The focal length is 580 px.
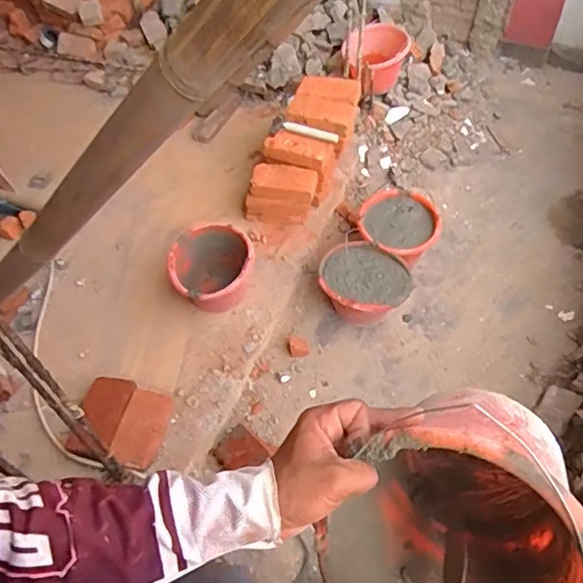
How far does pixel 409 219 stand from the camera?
179.7 centimetres

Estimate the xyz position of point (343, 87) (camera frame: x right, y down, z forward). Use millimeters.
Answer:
(170, -670, 1890)

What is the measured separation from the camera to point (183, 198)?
82.13 inches

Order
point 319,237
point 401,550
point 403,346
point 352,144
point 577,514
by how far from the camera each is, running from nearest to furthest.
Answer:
point 577,514
point 401,550
point 403,346
point 319,237
point 352,144

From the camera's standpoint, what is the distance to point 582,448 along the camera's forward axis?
4.982ft

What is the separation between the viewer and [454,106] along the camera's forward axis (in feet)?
7.770

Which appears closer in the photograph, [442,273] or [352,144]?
[442,273]

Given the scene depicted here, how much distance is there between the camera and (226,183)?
2.079 meters

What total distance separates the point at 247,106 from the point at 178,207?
1.900ft

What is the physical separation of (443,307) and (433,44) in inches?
54.87

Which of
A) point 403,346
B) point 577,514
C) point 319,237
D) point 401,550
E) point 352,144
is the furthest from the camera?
point 352,144

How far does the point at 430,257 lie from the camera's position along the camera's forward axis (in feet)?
6.292

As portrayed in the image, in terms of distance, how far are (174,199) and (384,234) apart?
80.3 cm

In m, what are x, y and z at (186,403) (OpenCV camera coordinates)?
(-0.282, 0.299, 1.545)

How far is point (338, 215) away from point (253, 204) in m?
0.323

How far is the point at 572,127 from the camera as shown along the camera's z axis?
2319 mm

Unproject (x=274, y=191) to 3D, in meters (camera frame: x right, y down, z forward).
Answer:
(-0.056, -0.322, 1.866)

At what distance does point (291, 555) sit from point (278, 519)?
1061mm

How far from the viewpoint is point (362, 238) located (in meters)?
1.763

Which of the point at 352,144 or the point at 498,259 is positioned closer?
the point at 498,259

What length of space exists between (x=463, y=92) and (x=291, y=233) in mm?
1108

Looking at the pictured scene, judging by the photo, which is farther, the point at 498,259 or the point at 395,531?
the point at 498,259

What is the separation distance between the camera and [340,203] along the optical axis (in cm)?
208.0
